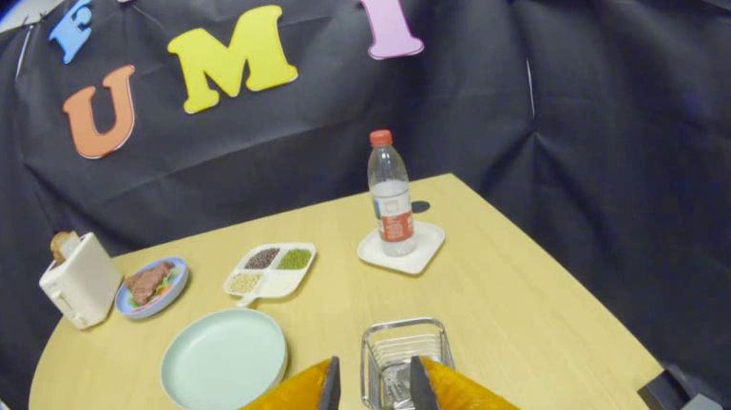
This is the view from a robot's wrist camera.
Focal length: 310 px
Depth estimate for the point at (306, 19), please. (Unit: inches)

28.6 inches.

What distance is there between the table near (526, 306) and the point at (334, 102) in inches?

30.2 inches.

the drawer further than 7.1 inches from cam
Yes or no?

Not in view.

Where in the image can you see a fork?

Fork not visible.

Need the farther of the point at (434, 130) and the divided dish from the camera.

The point at (434, 130).

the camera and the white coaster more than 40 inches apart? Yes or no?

No.

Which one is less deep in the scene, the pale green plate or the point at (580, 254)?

The pale green plate.

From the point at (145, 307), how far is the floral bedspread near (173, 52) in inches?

Floral bedspread not found.

